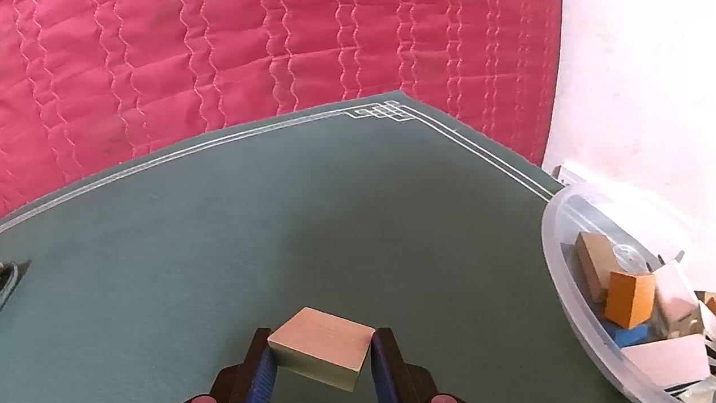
<question>Does moving the red quilted cloth near [80, 12] to where the tan wooden block near [326, 348] is mean moving it farther from the camera or closer to the camera?</question>
<answer>Closer.</answer>
<question>The red quilted cloth near [80, 12] is fixed in place; which horizontal direction should the tan wooden block near [326, 348] be shifted to reach it?</question>
<answer>Left.</answer>
<question>width of the tan wooden block near [326, 348] less than 70 millimetres? (Y/N)</question>
<answer>Y.</answer>
<question>Considering only the image's vertical axis, to reach the tan wooden block near [326, 348], which way does the red quilted cloth near [80, 12] need to move?</question>
<answer>Down.</answer>
